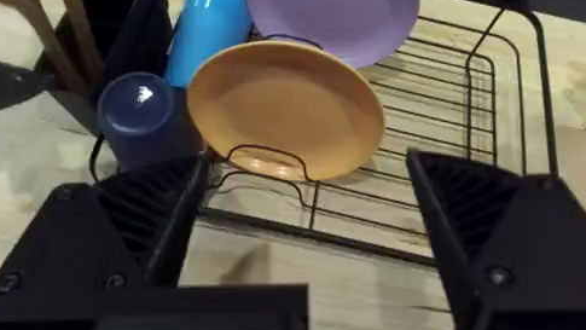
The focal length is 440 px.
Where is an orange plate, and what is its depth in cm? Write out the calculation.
Pixel: (280, 98)
Edges: (193, 81), (383, 132)
Apparent size = √((383 − 193)² + (132 − 81)²) = 197 px
True size ≈ 17.0 cm
Distance = focal length × true size ÷ apparent size = 440 × 17.0 ÷ 197 = 38.0 cm
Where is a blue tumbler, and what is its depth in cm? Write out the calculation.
Pixel: (214, 23)
Edges: (181, 15), (247, 37)
Apparent size = √((247 − 181)² + (37 − 15)²) = 70 px
True size ≈ 6.9 cm
Distance = focal length × true size ÷ apparent size = 440 × 6.9 ÷ 70 = 43.4 cm
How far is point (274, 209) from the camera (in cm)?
45.2
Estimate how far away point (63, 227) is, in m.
0.131
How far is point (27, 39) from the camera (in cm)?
49.9
